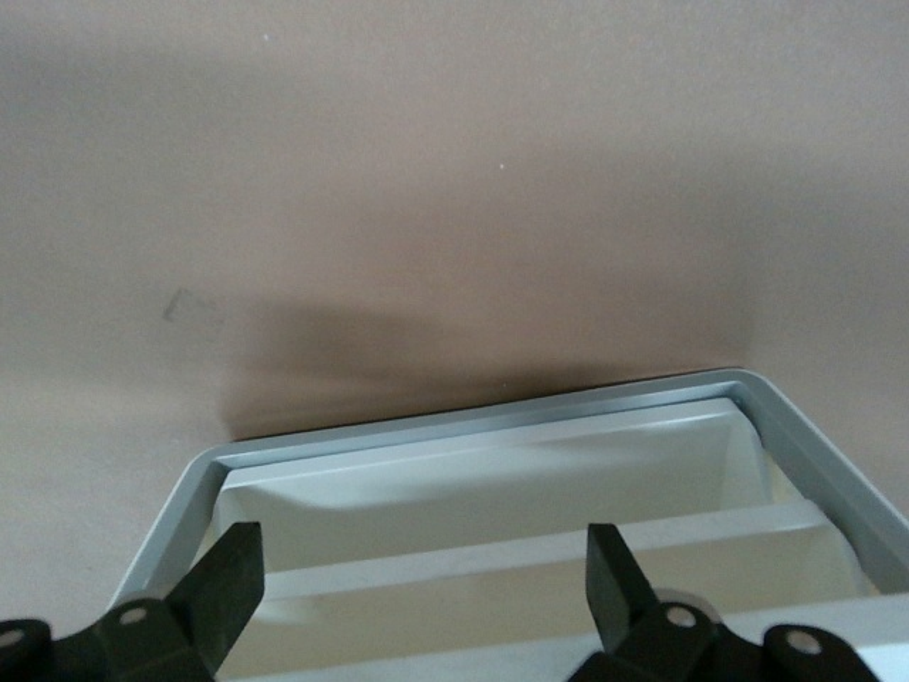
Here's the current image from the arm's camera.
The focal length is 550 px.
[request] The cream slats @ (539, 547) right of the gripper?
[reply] yes
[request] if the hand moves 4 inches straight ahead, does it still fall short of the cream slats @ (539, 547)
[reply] no
